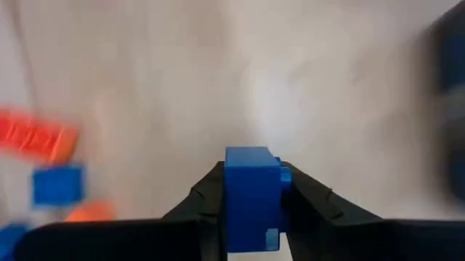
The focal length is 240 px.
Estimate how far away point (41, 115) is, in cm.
20.9
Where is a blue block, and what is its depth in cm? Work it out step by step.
Location: (57, 180)
Endpoints: (58, 167), (58, 206)
Size in the image = 206 − 167 = 39 px
Actual size ≈ 3.2 cm
Distance = focal length × actual size ÷ size in the image = 240 × 3.2 ÷ 39 = 19.7 cm
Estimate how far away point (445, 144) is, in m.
0.197
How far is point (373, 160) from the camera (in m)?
0.209
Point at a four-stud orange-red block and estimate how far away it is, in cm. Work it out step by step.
Location: (39, 138)
Endpoints: (29, 155), (40, 118)
Size in the image = √((40 − 29)² + (155 − 118)²) = 39 px
Actual size ≈ 3.1 cm
Distance = focal length × actual size ÷ size in the image = 240 × 3.1 ÷ 39 = 19.1 cm
